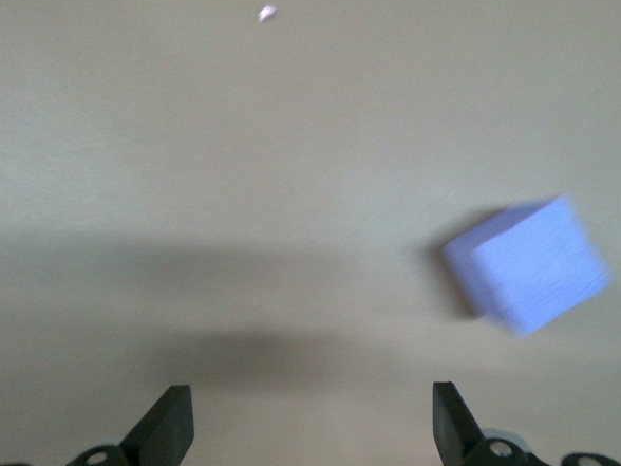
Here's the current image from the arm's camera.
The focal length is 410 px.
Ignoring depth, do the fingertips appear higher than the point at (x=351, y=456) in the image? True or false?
true
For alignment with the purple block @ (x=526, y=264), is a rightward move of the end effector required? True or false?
true
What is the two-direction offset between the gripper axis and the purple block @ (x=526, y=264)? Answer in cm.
right by 11.6 and up by 3.8
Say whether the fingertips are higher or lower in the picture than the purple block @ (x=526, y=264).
lower
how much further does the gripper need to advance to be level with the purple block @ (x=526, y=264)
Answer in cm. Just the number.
7.0
